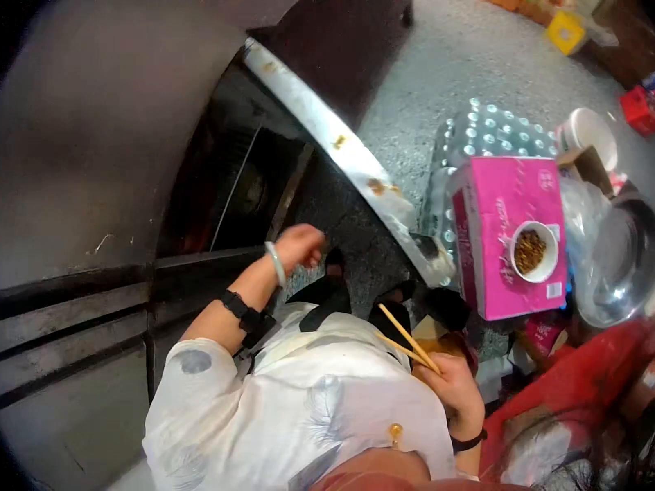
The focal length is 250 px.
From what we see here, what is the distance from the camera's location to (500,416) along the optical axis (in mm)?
363

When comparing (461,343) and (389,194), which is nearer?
(389,194)

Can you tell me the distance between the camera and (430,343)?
87.6 cm

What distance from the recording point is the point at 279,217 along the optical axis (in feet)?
3.659

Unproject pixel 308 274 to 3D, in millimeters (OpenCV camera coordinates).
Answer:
(-96, 141, 1237)

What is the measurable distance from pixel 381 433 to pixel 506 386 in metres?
1.143

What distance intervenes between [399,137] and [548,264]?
940 millimetres

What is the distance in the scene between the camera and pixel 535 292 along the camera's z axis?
0.406m

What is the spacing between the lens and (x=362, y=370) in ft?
0.806

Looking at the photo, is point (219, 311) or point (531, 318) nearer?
point (219, 311)

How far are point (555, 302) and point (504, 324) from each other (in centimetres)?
75.9

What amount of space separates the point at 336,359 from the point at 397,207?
0.699 feet

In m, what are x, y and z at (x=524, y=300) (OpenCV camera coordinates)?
(0.423, 0.114, 0.412)

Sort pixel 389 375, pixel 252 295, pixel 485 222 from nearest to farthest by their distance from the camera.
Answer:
pixel 389 375, pixel 252 295, pixel 485 222

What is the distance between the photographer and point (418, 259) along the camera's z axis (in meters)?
0.332

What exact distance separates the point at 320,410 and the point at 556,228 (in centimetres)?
57.3

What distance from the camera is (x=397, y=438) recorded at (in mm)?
183

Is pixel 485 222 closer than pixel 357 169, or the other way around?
pixel 357 169

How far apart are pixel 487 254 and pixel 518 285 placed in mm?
106

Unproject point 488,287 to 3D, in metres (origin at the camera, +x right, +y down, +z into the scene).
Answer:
(0.328, 0.083, 0.433)

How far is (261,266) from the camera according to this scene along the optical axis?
37.4cm

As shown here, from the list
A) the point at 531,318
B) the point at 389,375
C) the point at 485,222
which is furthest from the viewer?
the point at 531,318

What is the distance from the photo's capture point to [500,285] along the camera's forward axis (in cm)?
42.8
